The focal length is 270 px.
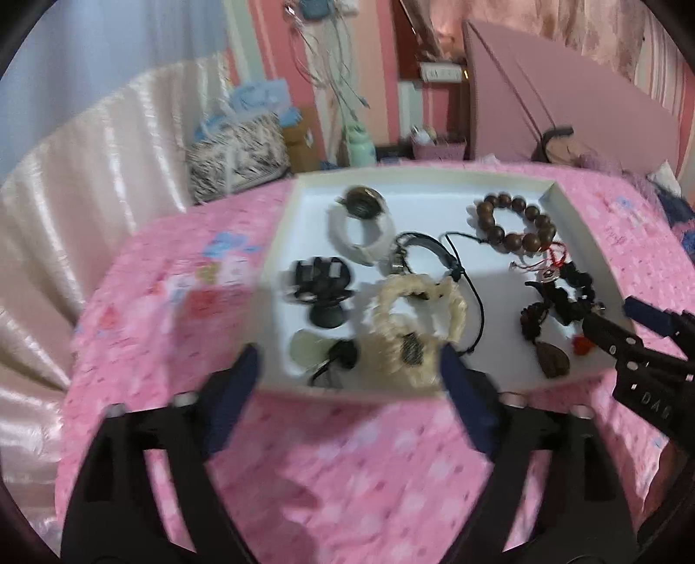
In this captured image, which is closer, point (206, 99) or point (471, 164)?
point (471, 164)

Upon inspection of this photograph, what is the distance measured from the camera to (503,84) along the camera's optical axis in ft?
1.985

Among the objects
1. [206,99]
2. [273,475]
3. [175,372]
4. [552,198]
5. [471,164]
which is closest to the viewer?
[273,475]

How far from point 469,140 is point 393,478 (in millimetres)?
994

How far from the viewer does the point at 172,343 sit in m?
0.202

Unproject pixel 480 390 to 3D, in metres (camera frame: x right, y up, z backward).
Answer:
(0.044, -0.037, -0.075)

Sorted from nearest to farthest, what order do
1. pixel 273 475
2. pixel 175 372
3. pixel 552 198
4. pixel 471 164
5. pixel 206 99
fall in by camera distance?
1. pixel 273 475
2. pixel 175 372
3. pixel 552 198
4. pixel 471 164
5. pixel 206 99

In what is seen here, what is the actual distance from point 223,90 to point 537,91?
1113 mm

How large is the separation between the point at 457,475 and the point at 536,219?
259 mm

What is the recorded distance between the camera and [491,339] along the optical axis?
0.184 m

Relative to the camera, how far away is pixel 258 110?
0.671m

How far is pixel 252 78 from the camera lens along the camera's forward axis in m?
0.687

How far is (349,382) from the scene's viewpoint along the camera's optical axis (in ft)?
0.590

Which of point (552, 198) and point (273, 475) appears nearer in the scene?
point (273, 475)

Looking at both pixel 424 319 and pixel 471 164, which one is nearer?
pixel 424 319

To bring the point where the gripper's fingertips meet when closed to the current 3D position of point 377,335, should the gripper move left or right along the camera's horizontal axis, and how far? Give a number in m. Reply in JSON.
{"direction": "right", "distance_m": 0.020}

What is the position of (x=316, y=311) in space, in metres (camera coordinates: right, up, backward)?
(-0.024, -0.027, -0.210)

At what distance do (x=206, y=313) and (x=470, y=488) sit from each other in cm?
26.1

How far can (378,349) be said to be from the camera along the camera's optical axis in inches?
6.86

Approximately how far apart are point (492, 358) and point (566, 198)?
8.84 inches

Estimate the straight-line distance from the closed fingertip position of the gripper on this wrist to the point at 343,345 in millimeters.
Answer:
51

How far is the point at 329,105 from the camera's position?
31.31 inches

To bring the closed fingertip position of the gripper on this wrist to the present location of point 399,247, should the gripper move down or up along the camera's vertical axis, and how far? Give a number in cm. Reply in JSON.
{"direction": "up", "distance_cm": 6.0}

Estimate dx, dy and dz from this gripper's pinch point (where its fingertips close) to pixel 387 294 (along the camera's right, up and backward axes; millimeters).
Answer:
(28, 22, -52)

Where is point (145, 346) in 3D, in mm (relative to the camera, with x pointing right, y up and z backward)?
(-197, -68, -201)

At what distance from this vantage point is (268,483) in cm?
13.7

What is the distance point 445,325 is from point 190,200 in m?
0.470
